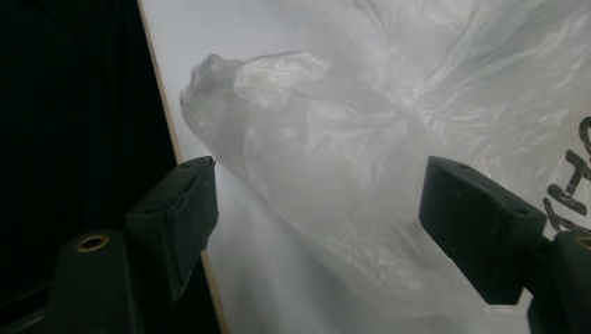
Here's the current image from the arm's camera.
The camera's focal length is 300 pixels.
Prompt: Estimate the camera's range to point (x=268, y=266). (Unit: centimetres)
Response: 16 centimetres.

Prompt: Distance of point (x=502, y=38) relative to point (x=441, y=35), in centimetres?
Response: It's about 5 centimetres.

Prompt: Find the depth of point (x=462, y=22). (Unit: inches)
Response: 9 inches or so.

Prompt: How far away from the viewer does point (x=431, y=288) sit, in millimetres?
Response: 142 millimetres, roughly.

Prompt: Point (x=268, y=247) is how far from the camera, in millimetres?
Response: Estimated at 161 millimetres.

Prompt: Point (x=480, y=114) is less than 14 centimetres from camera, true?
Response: nope

